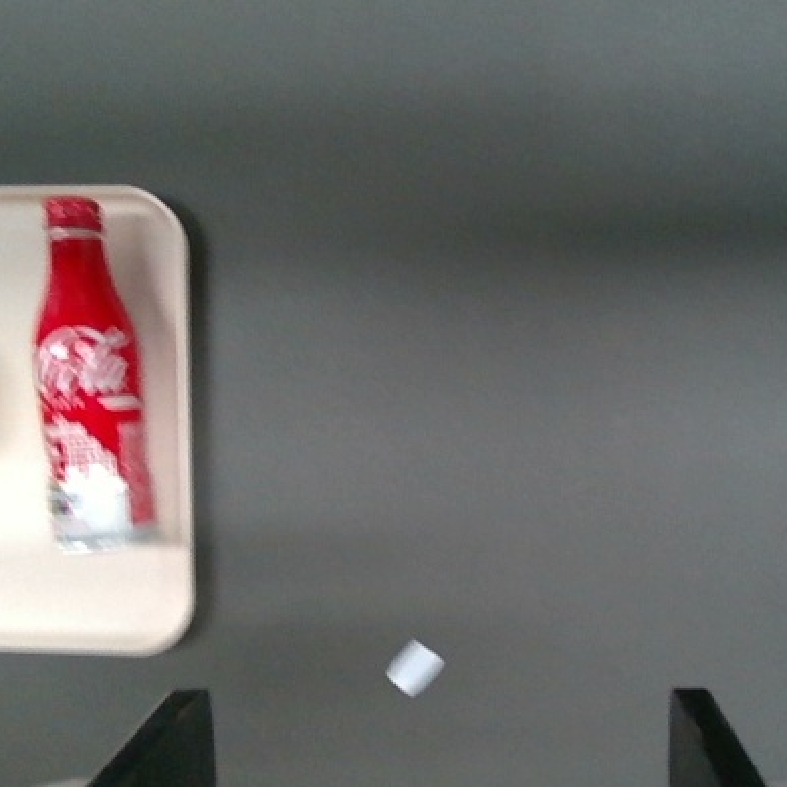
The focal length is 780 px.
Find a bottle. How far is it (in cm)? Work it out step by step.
Location: (89, 354)
Edges: (70, 196), (104, 549)
Span in the image = sqrt((104 - 70)^2 + (549 - 196)^2) = 355 px
Actual span: about 19.1 cm
Depth = focal length * actual span / span in the image = 780 * 19.1 / 355 = 42.0 cm
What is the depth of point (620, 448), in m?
0.444
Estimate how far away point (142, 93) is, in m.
0.443
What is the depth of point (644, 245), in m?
0.436
